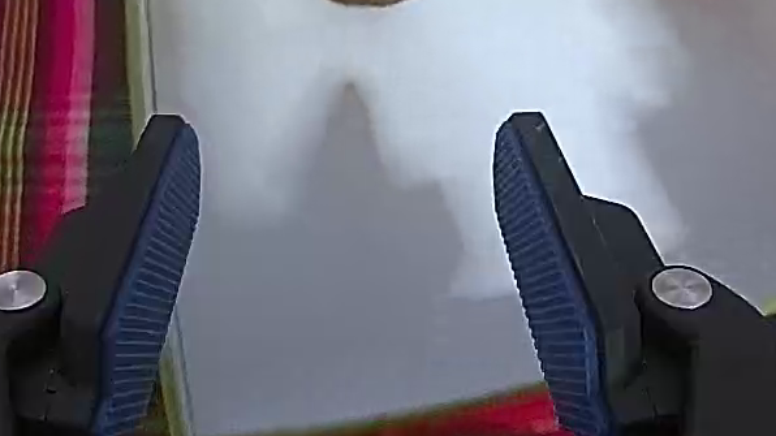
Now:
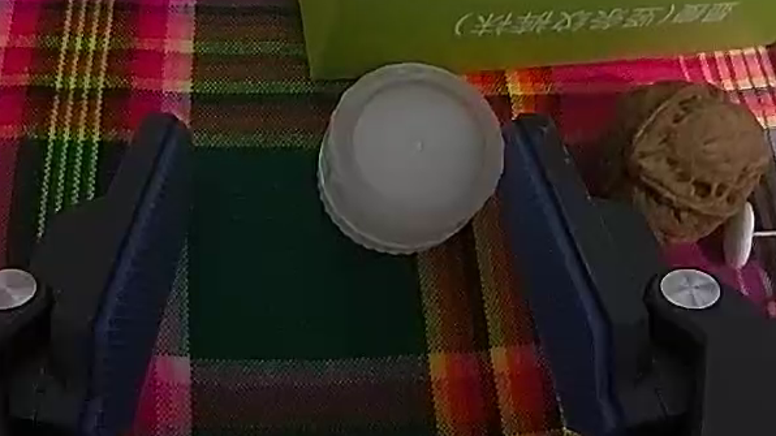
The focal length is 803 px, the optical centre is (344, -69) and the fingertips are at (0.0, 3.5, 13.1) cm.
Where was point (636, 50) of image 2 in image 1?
[514, 405]
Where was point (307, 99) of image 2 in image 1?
out of view
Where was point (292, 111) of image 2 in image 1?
out of view
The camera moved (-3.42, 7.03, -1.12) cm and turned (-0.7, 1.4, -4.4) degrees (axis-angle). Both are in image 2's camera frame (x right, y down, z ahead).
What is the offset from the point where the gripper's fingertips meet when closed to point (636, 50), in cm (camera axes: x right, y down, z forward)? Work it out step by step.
Same point in image 1: (514, 405)
Lens distortion: too large to triangulate
Depth by eye ≈ 14.9 cm
Right of the camera ≈ 5.7 cm
Down from the camera ≈ 2.3 cm
Offset = (right, down, depth) - fingertips = (5.7, 2.3, 14.9) - (0.0, 3.5, 13.1) = (5.7, -1.2, 1.8) cm
Would closing now pinch that exact spot? no
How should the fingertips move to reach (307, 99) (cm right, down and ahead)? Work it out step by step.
Same point in image 1: out of view, so can't triangulate
Depth by eye ≈ 13.8 cm
Right of the camera = (x - centre x) * depth / focal length = (307 - 344) * 13.8 / 803 = -0.6 cm
Down from the camera = (y - centre y) * depth / focal length = (99 - (-69)) * 13.8 / 803 = 2.9 cm
Offset = (right, down, depth) - fingertips = (-0.6, 2.9, 13.8) - (0.0, 3.5, 13.1) = (-0.6, -0.6, 0.7) cm
Would closing now pinch that exact spot? maybe
